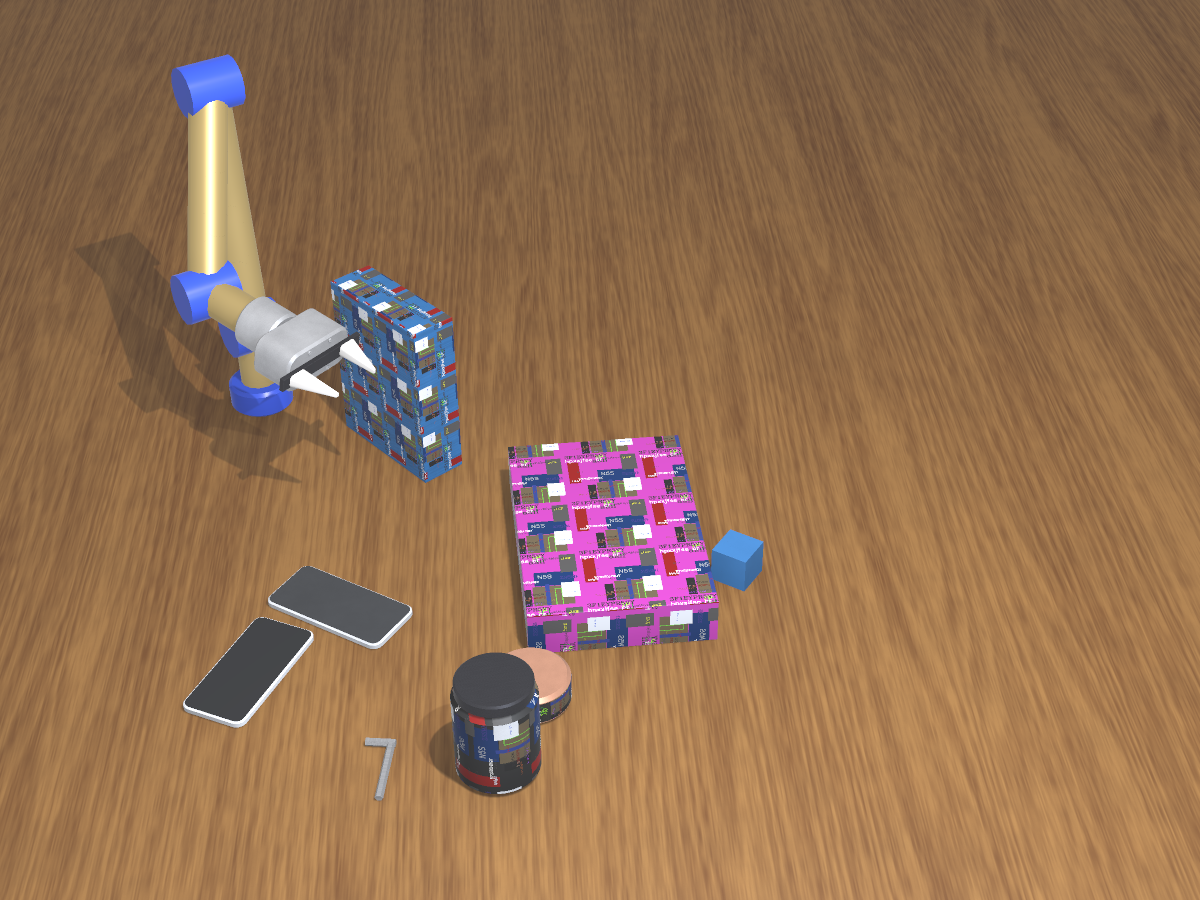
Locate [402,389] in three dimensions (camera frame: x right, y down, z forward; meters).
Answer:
(-0.230, -0.071, 2.104)

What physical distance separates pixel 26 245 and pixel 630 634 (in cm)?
122.8

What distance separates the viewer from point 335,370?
7.725 feet

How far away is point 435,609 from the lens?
197.3 centimetres

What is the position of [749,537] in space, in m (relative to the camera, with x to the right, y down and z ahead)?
(0.166, 0.097, 2.002)

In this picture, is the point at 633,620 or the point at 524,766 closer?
the point at 524,766

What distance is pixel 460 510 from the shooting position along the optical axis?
2114 millimetres

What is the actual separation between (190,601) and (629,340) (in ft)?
2.35

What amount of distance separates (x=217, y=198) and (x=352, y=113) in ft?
3.13

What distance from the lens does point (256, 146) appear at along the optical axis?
2876mm

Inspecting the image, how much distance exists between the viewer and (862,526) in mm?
2083

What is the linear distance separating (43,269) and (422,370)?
0.79 m

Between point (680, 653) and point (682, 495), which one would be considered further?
point (682, 495)

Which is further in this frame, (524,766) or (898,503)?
(898,503)

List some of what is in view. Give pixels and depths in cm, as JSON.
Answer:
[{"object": "hex key", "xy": [385, 764], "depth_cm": 177.6}, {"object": "box", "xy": [610, 545], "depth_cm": 197.3}]

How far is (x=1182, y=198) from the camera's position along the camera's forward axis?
2710mm

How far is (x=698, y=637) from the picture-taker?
1924 millimetres

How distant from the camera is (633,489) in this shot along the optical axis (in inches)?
80.86
